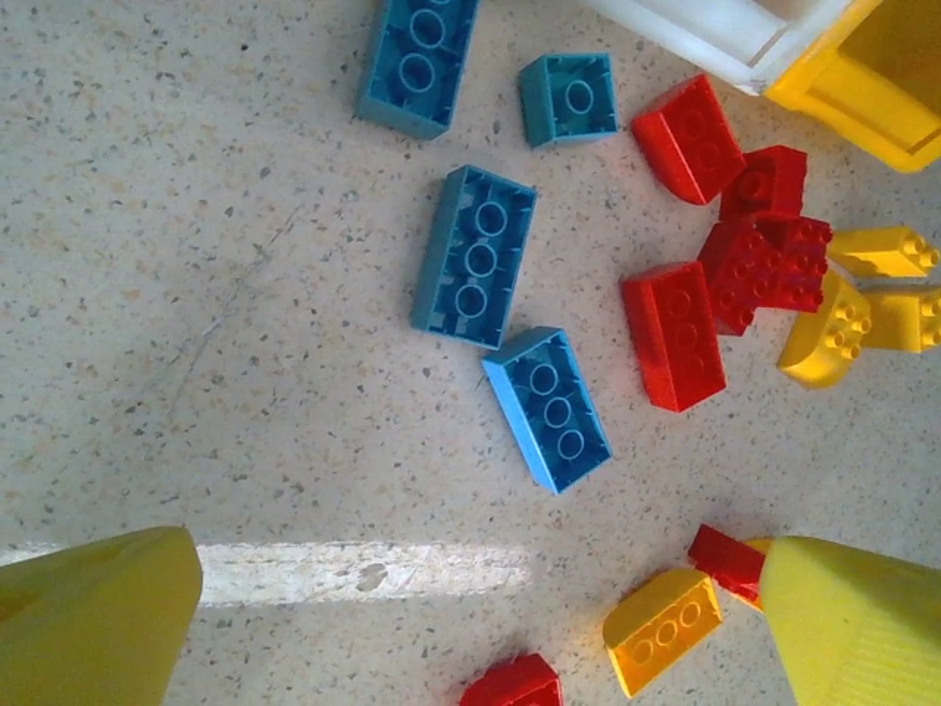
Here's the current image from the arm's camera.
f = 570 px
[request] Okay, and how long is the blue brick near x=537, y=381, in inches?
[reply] about 2.6 inches
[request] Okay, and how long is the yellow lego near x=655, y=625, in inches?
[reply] about 2.5 inches
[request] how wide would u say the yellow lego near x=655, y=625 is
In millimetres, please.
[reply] about 38 millimetres
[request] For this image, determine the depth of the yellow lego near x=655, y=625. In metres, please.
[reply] about 0.276 metres
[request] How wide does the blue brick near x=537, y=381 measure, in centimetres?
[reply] about 3.5 centimetres
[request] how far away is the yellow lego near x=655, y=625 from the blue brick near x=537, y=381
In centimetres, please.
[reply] about 14.0 centimetres
